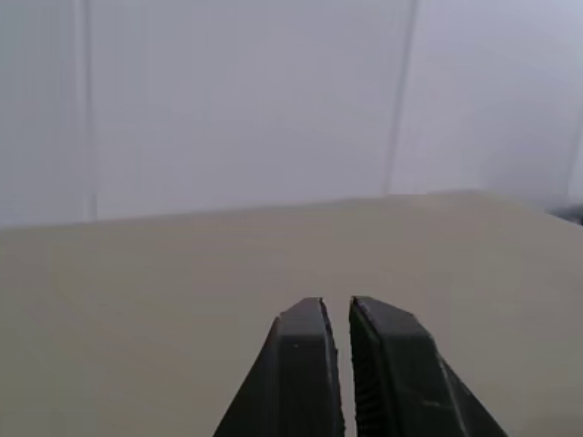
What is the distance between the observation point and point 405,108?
83.3cm

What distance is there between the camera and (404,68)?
2.671ft

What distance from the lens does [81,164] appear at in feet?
2.094

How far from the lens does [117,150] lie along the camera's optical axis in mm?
653

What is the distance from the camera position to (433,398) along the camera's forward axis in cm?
6.8

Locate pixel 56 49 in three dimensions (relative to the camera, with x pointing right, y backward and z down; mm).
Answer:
(-238, -598, -170)

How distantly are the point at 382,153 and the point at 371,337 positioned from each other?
2.540 feet

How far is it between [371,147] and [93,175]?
0.378 metres

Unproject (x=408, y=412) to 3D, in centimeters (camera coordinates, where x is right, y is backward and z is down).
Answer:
(1.3, -6.6, 2.2)

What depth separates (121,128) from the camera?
0.648m

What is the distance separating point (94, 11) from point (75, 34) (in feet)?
0.102

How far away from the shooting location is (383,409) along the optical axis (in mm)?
68

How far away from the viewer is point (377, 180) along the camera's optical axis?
844mm

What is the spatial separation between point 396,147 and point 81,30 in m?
0.443

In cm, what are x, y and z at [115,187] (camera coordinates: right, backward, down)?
(-20.0, -66.3, -3.4)

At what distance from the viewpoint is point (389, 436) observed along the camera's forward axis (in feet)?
0.210
